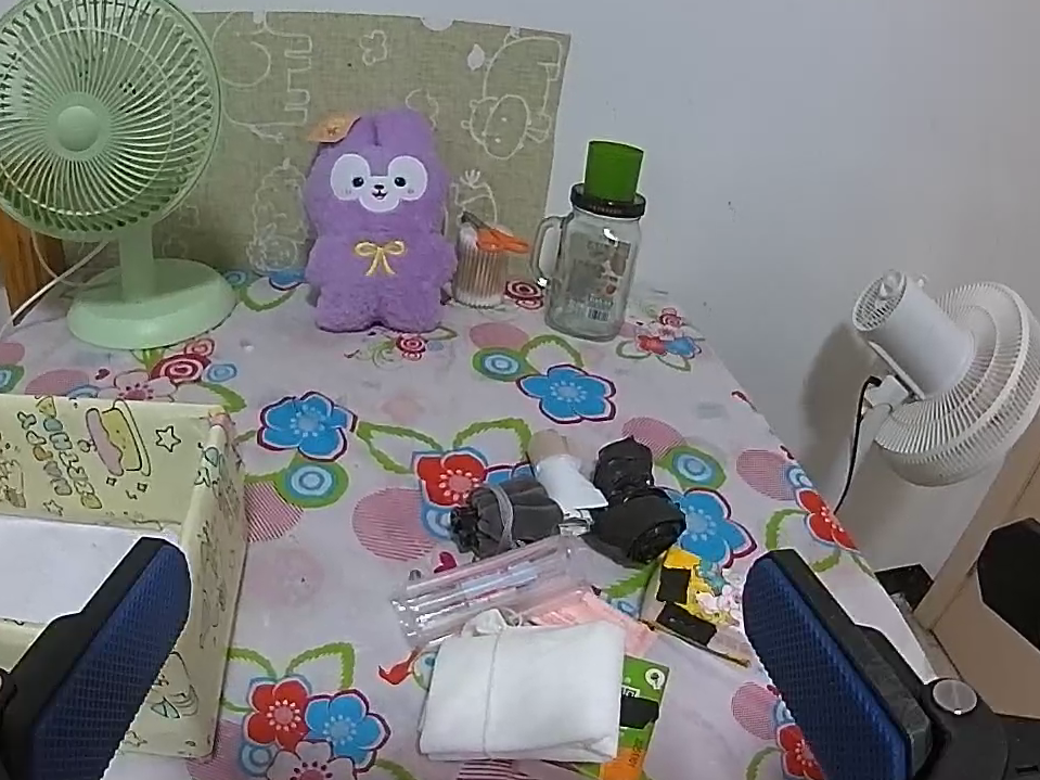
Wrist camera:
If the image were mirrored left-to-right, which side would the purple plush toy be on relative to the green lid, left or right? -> Right.
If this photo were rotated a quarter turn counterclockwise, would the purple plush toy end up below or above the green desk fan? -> Above.
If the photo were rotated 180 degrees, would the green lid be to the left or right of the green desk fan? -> Left.
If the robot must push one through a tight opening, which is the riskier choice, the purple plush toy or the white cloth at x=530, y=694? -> The purple plush toy.
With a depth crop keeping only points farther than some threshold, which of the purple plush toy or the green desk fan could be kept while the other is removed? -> The purple plush toy.
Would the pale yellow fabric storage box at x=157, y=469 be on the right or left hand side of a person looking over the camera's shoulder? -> Left.
